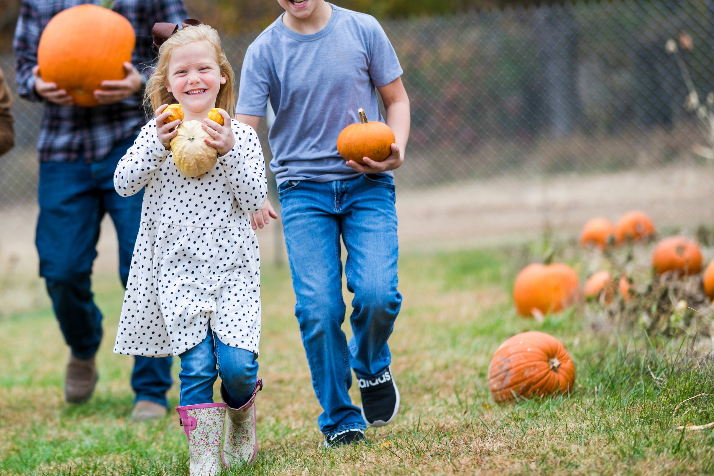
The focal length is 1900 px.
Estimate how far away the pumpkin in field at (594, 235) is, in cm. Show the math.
Edges: (580, 233), (613, 233)
Physical size ~ 22.4 cm
Size in pixels = 613 - 580 = 33 px
Depth = focal length * physical size / size in pixels = 1900 * 22.4 / 33 = 1289.7 cm
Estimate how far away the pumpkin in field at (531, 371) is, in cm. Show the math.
Edges: (489, 367), (574, 367)
Physical size ~ 31.3 cm
Size in pixels = 574 - 489 = 85 px
Depth = focal length * physical size / size in pixels = 1900 * 31.3 / 85 = 699.6 cm
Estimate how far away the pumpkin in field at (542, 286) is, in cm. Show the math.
Edges: (513, 289), (579, 289)
Physical size ~ 36.1 cm
Size in pixels = 579 - 513 = 66 px
Depth = focal length * physical size / size in pixels = 1900 * 36.1 / 66 = 1039.2 cm
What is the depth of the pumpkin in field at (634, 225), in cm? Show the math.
Edges: (614, 229), (655, 229)
Physical size ~ 27.3 cm
Size in pixels = 655 - 614 = 41 px
Depth = focal length * physical size / size in pixels = 1900 * 27.3 / 41 = 1265.1 cm
